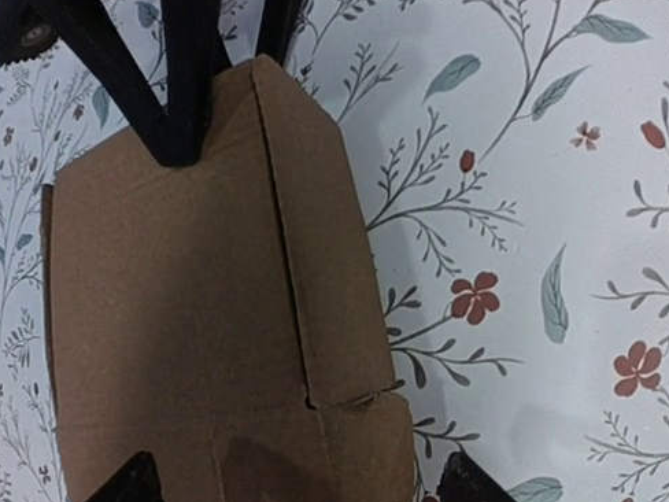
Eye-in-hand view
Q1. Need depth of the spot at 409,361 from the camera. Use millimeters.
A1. About 162 millimeters.

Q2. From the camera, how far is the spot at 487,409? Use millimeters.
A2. Its depth is about 149 millimeters.

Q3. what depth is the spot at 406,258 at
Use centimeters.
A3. Looks like 16.7 centimeters.

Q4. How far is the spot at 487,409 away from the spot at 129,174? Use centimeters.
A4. Best guess: 14.5 centimeters.

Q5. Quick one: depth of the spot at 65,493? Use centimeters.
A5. Around 22.8 centimeters.

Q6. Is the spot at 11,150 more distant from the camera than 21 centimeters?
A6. yes

